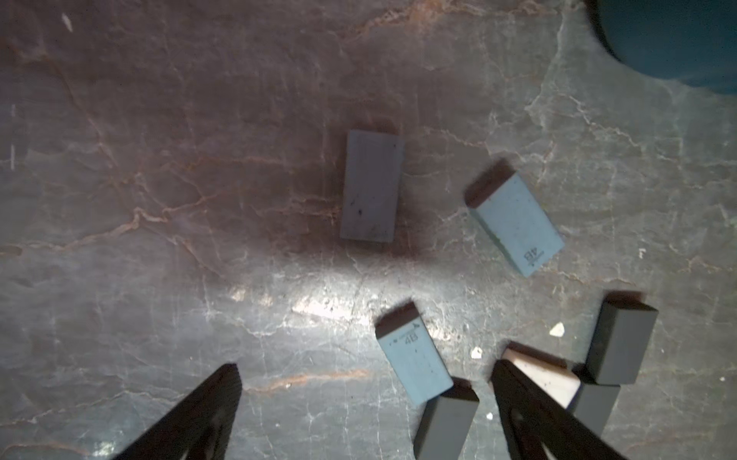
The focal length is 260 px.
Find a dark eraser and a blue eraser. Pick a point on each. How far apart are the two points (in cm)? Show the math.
Dark eraser: at (444, 422), depth ≈ 14.4 cm
Blue eraser: at (415, 362), depth ≈ 13.4 cm
Offset across the image ≈ 4.0 cm
Depth offset = 14.4 - 13.4 = 1.0 cm
Total distance = sqrt(offset across the image^2 + depth offset^2) = sqrt(4.0^2 + 1.0^2) = 4.1 cm
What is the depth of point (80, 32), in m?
0.102
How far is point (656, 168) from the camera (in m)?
0.132
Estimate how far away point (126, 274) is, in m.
0.123
